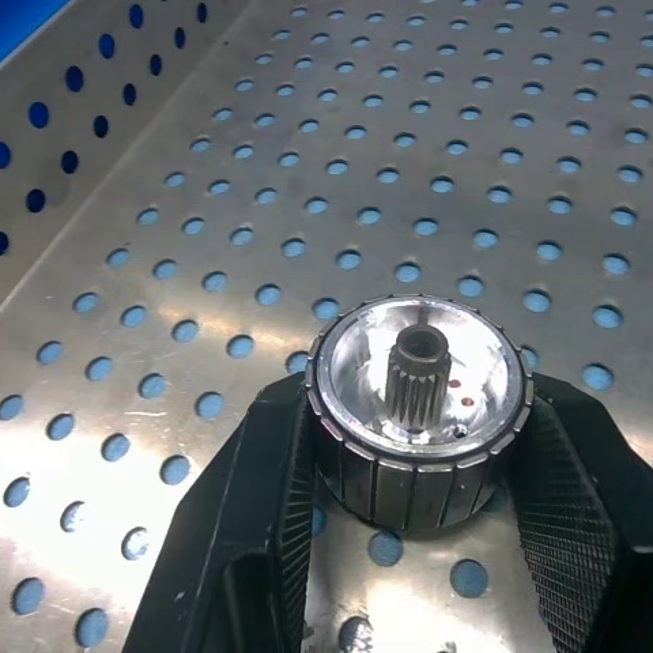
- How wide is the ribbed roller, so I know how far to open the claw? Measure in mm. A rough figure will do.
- Side to side, the width of the ribbed roller is about 33 mm.
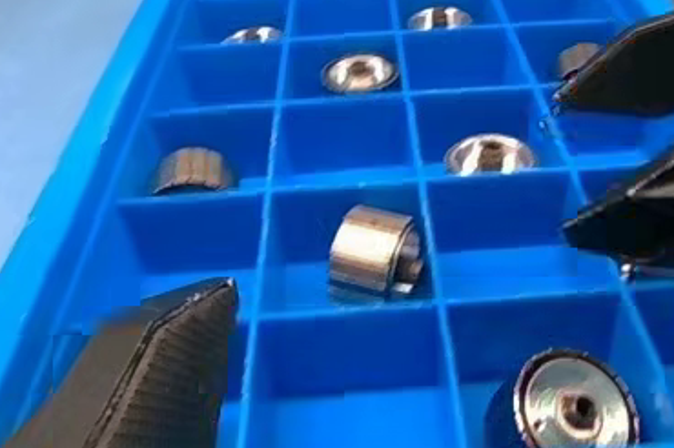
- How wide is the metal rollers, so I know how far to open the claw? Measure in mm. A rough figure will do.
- Side to side, the width of the metal rollers is about 30 mm.
